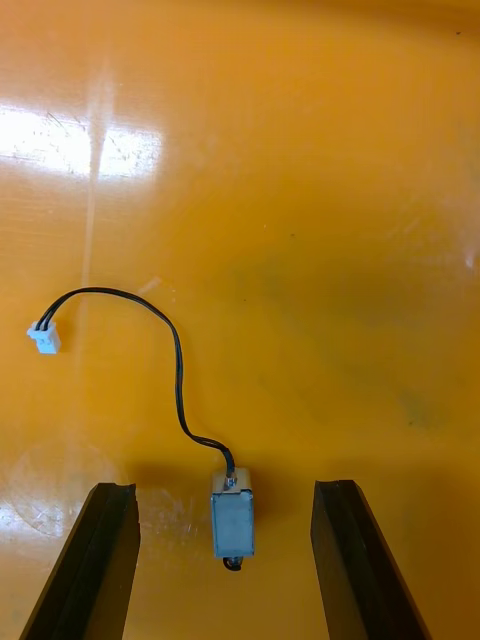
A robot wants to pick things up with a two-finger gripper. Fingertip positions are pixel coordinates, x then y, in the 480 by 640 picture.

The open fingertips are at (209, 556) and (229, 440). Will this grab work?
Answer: Yes

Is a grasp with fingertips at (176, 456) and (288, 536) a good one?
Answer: Yes

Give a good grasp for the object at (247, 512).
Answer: [[170, 505], [290, 498]]

